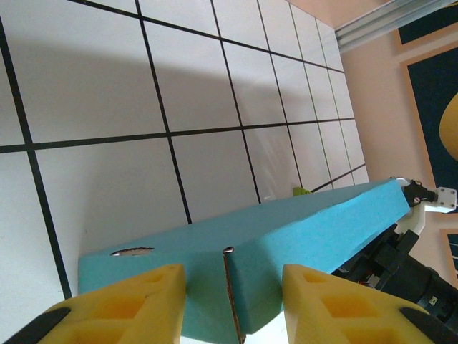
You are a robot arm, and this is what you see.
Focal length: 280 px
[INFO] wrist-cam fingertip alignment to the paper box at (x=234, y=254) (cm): 0.1 to the right, 1.3 up
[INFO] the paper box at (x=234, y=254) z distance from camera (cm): 8.5
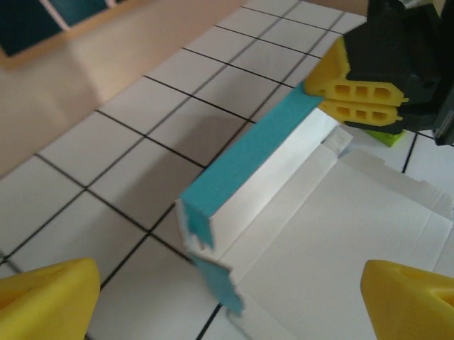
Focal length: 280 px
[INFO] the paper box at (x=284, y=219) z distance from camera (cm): 29.6
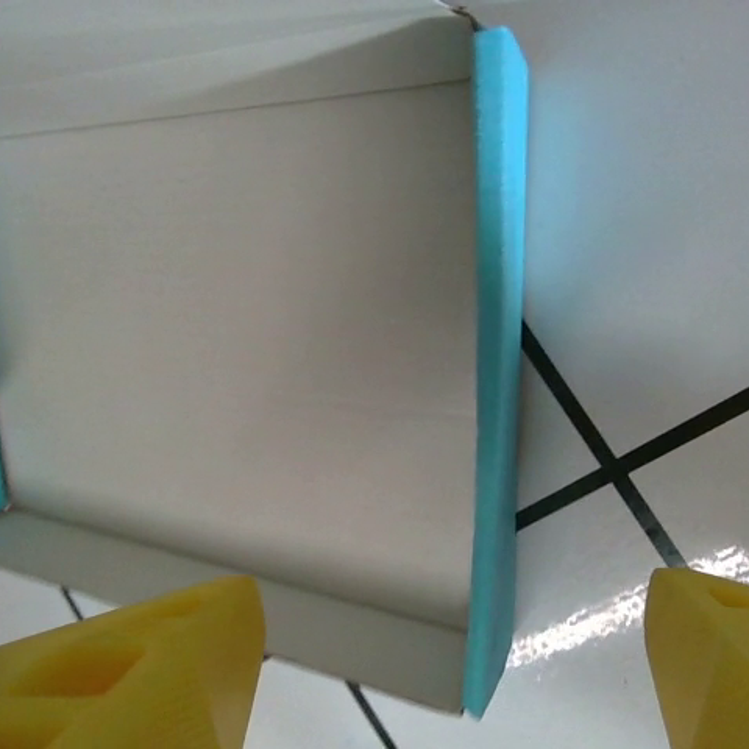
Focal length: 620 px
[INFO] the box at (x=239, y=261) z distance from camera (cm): 16.3
